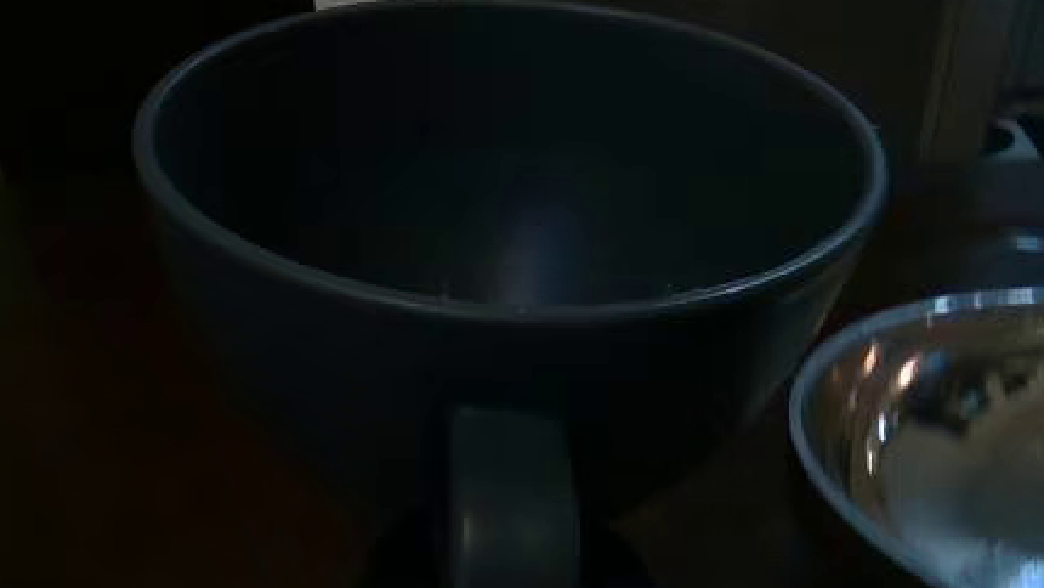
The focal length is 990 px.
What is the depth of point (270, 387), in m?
0.114
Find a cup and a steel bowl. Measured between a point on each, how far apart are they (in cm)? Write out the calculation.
Cup: pixel (511, 239), depth ≈ 19.4 cm
Steel bowl: pixel (996, 458), depth ≈ 28.2 cm
Gap in the image plane ≈ 15.9 cm
Depth gap = 28.2 - 19.4 = 8.8 cm
Total distance = sqrt(gap in the image plane^2 + depth gap^2) = sqrt(15.9^2 + 8.8^2) = 18.2 cm
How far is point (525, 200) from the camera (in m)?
0.190
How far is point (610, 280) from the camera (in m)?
0.190
